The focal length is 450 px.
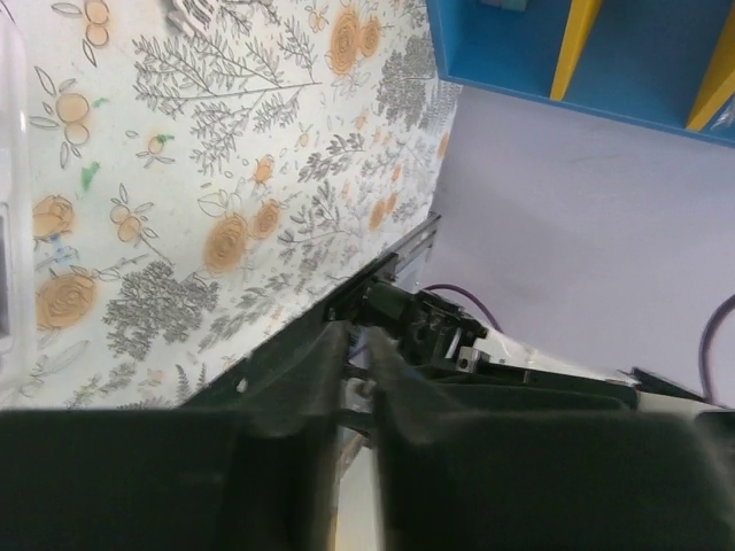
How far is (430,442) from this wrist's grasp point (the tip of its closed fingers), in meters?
0.109

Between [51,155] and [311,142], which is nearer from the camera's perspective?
[51,155]

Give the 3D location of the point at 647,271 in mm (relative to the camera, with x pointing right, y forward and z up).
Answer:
(435, 672, 12)

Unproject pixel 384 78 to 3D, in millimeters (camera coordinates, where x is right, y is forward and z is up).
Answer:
(23, 404, 181)

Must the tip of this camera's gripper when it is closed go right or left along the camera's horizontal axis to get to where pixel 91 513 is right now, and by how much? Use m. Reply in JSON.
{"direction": "left", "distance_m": 0.016}

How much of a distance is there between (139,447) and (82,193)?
190mm

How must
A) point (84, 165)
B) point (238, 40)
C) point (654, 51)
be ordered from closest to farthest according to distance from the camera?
point (84, 165) < point (238, 40) < point (654, 51)

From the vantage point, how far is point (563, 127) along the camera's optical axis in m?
0.653

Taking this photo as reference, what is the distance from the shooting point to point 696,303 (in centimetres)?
65.8

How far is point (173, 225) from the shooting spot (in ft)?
0.789

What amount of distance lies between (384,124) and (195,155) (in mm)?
249

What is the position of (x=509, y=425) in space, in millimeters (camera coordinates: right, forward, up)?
(11, 33, -11)

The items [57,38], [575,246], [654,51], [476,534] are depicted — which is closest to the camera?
[476,534]

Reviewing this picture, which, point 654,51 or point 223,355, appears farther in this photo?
point 654,51

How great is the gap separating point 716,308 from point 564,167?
0.301 meters

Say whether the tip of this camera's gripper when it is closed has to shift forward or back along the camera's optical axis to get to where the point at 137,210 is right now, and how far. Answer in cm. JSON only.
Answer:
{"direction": "forward", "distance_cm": 6.6}

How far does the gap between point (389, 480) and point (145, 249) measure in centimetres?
20.5

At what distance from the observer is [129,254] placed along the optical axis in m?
0.221

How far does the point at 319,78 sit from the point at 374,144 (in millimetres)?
136

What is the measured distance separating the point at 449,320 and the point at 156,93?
0.380 m

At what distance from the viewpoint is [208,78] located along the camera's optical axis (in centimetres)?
22.5

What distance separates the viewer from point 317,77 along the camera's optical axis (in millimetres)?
310

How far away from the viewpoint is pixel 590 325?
738 millimetres

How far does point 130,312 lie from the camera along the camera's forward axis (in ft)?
0.772

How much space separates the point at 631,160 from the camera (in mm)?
629

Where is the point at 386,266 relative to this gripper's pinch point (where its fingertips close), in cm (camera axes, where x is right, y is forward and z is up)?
(3.9, 46.3, 3.5)

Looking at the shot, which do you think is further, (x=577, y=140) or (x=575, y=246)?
(x=575, y=246)
